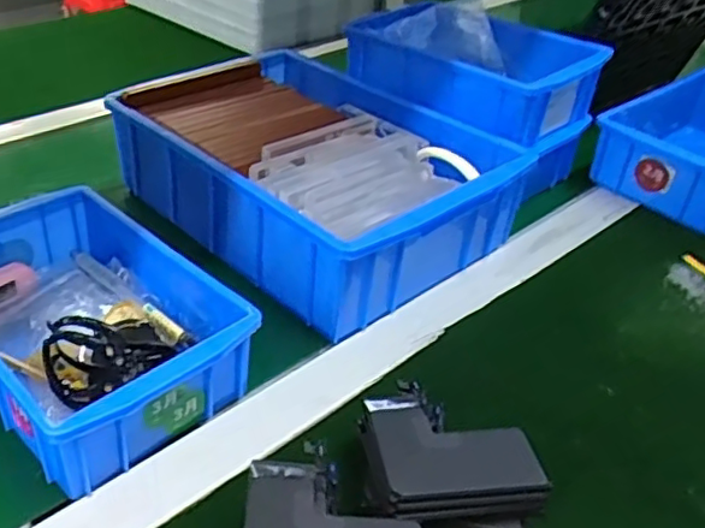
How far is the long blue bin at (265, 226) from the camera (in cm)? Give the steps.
Opposite edges: (106, 97), (482, 255)
Actual span ≈ 33.6 cm
Span in pixels = √((482 − 106)² + (255 − 97)²) = 408 px
Focal length ≈ 720 px
Distance = focal length × actual span / span in pixels = 720 × 33.6 / 408 = 59.3 cm
